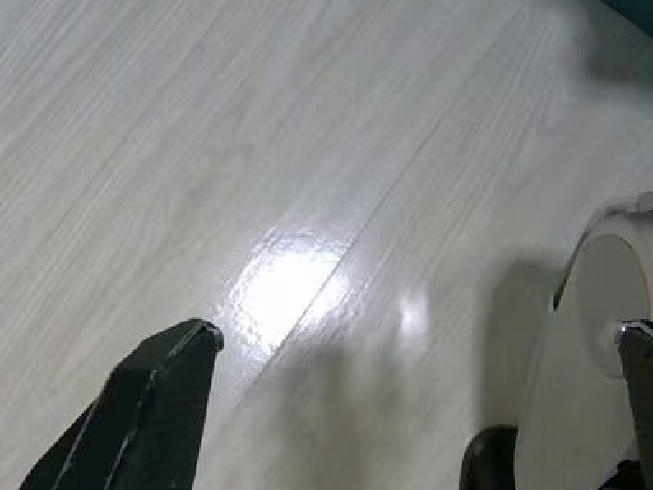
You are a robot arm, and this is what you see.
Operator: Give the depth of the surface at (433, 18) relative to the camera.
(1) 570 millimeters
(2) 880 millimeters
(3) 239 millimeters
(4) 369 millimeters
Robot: 1
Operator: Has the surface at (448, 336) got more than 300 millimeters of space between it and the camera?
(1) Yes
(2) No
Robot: 1
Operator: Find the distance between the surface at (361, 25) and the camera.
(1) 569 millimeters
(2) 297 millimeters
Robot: 1
